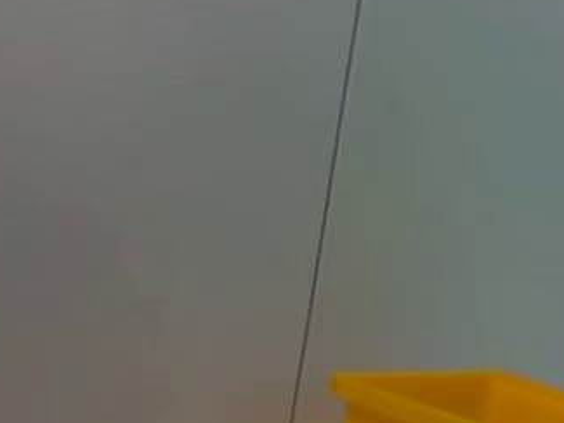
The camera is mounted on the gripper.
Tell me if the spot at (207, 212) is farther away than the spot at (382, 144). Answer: no
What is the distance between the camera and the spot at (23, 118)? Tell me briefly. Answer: Estimated at 46.1 centimeters.
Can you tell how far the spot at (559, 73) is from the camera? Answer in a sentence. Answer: I'd estimate 78.1 centimeters.
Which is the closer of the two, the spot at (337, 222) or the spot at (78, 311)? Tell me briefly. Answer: The spot at (78, 311), by the look of it.
